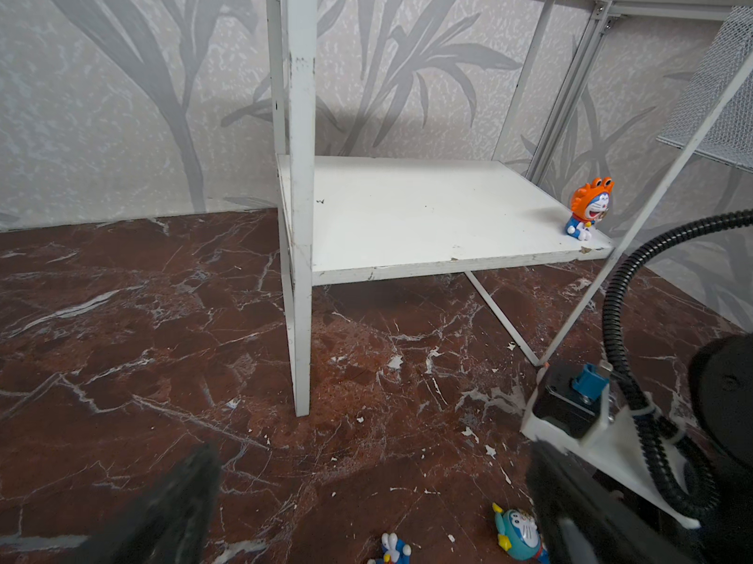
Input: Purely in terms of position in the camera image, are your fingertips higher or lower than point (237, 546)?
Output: higher
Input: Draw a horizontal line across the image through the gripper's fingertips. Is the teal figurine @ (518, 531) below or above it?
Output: below
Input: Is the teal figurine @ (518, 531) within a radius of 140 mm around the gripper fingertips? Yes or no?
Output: no
